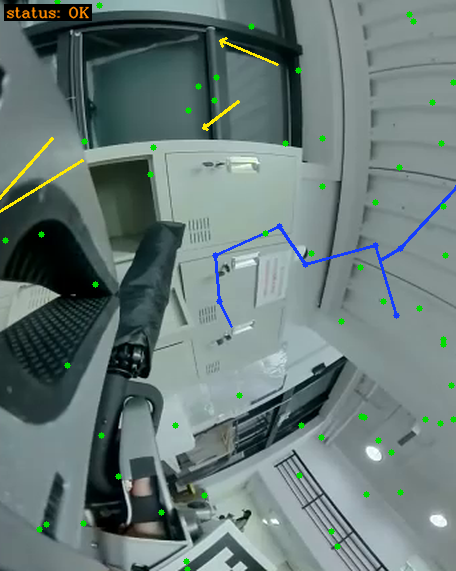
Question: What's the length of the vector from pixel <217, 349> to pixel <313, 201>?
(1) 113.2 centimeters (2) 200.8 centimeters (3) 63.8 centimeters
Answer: 1

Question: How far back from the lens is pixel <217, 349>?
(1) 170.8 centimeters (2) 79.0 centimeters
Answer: 2

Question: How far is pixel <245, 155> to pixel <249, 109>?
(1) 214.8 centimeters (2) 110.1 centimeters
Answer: 2

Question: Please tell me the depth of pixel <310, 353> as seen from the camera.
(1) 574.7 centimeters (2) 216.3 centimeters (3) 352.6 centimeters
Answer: 2

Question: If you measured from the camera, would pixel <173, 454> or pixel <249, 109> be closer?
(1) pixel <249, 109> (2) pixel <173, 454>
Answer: 2

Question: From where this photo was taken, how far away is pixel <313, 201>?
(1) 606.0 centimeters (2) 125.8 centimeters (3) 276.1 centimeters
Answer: 2

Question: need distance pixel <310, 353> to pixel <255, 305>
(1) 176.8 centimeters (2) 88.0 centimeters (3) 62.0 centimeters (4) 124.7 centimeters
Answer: 1

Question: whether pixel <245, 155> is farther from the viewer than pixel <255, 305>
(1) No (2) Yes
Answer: 1

